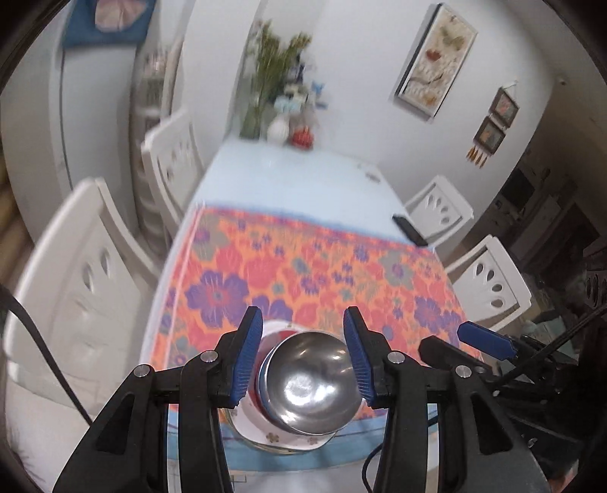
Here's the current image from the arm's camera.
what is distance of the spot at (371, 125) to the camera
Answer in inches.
39.4 in
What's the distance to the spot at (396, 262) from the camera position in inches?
24.2 in
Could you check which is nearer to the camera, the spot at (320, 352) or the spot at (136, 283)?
The spot at (320, 352)
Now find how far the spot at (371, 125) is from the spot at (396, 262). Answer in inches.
30.4 in
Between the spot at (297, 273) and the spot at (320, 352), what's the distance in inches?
9.6 in
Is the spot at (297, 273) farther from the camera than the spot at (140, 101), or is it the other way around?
The spot at (140, 101)
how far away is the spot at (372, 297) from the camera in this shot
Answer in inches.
19.6 in
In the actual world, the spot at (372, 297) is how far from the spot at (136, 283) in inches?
21.2 in
